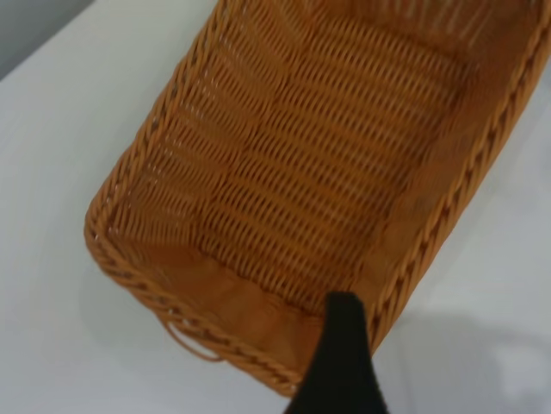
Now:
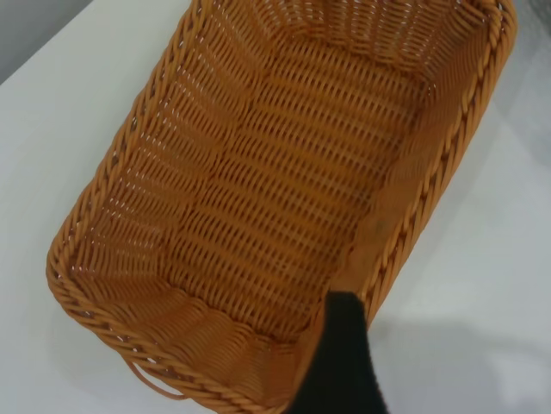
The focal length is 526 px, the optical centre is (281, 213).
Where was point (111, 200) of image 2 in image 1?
[149, 165]
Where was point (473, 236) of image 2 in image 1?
[509, 220]
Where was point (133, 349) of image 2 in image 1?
[169, 310]
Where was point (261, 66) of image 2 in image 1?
[300, 40]
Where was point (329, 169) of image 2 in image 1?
[365, 146]
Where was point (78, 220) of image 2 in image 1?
[117, 183]
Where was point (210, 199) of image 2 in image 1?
[244, 171]
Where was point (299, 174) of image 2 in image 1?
[334, 150]
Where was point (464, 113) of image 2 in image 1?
[512, 92]
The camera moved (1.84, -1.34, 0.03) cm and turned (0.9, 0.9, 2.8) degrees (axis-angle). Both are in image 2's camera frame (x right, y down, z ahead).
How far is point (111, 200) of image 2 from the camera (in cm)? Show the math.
Match in image 1: (149, 165)
Lens distortion: small
Corrected for the turn = (149, 165) rotated by (-0.9, -0.9, -2.8) degrees = (138, 180)
Disparity in x = 138 - 111 = 27 px
Pixels from centre = 138 - 281 = -143 px
Depth = (focal length * move right - pixels from centre * move ahead) / disparity = (526 * 1.84 - (-143) * 0.03) / 27 = (967.84 - (-4.29)) / 27 = 972.13 / 27 = 36.0 cm
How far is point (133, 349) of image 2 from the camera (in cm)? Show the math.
Match in image 1: (169, 310)
Lens distortion: small
Corrected for the turn = (169, 310) rotated by (-0.9, -0.9, -2.8) degrees = (165, 325)
Disparity in x = 165 - 133 = 32 px
Pixels from centre = 165 - 281 = -116 px
Depth = (focal length * move right - pixels from centre * move ahead) / disparity = (526 * 1.84 - (-116) * 0.03) / 32 = (967.84 - (-3.48)) / 32 = 971.32 / 32 = 30.4 cm
